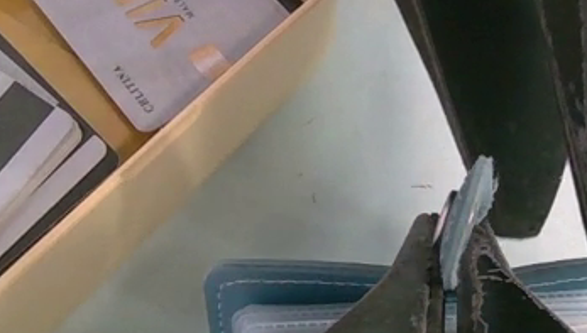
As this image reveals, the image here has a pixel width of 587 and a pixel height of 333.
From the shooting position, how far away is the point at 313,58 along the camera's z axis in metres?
0.23

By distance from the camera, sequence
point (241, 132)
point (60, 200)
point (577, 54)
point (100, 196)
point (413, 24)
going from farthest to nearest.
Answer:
1. point (241, 132)
2. point (60, 200)
3. point (100, 196)
4. point (413, 24)
5. point (577, 54)

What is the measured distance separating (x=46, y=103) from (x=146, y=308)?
2.28 inches

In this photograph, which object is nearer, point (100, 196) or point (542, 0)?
point (542, 0)

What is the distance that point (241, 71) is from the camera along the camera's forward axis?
189mm

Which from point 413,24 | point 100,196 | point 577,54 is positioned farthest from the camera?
point 100,196

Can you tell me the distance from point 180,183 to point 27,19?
6.9cm

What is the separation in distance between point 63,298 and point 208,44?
7.8 centimetres

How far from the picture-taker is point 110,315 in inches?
8.05

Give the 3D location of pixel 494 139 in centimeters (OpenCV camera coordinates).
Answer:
(4.4, -0.6, 15.5)

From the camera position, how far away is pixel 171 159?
0.19 metres

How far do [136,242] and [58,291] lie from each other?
0.080 feet

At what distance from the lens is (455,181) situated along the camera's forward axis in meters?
0.22

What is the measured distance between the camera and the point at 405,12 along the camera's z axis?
0.497 ft

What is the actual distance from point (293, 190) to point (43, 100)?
0.07 meters

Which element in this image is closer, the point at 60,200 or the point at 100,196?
the point at 100,196

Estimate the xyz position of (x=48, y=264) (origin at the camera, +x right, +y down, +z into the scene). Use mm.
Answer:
(-50, 21, 171)

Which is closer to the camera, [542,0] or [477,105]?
[542,0]

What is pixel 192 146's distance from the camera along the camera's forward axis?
0.19 metres

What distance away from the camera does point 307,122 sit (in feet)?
0.77

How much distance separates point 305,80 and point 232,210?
0.05 m

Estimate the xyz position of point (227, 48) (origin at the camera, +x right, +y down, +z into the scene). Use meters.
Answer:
(-0.018, -0.034, 0.219)

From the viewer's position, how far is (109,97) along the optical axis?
8.37 inches
